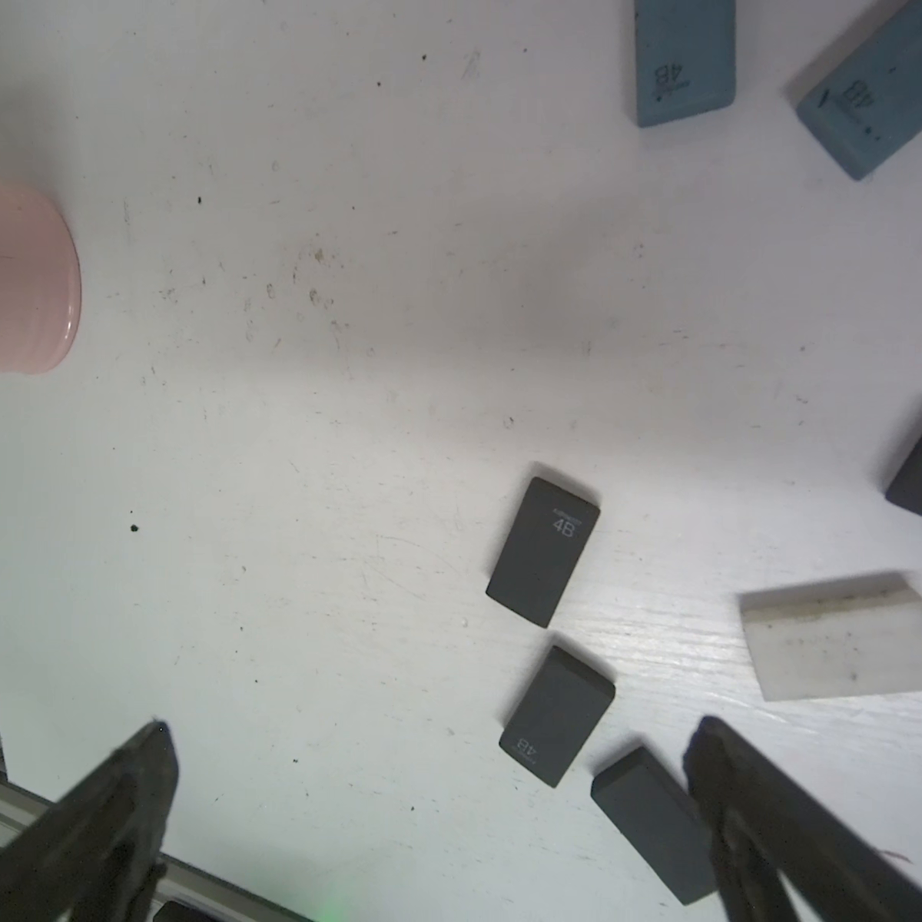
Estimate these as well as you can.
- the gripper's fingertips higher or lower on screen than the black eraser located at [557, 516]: lower
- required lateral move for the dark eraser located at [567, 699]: right
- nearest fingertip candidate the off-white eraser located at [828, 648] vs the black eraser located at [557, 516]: black eraser
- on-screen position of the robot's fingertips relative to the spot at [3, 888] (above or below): above
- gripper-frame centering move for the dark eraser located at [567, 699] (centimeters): right by 4.7 / down by 6.7
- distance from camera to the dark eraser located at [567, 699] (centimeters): 18.3
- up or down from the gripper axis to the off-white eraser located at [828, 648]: down
